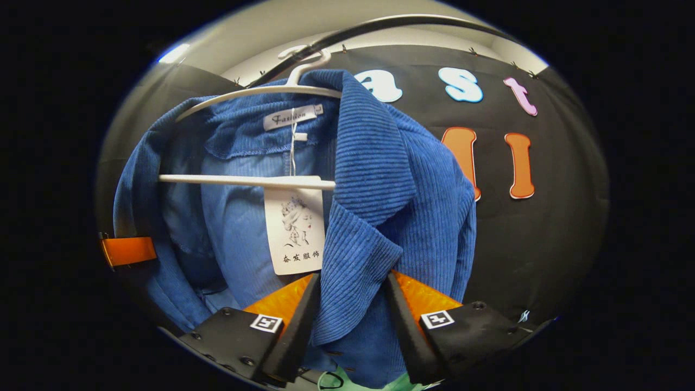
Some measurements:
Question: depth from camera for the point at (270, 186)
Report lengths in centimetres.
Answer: 11.3 centimetres

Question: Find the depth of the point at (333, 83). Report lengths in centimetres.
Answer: 12.4 centimetres

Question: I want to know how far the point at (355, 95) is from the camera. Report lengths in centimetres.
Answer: 10.8 centimetres

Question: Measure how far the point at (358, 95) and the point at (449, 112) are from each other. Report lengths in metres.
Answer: 0.655 metres

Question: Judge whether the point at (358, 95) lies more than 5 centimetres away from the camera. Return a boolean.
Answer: true

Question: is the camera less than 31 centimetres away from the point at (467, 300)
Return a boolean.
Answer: false

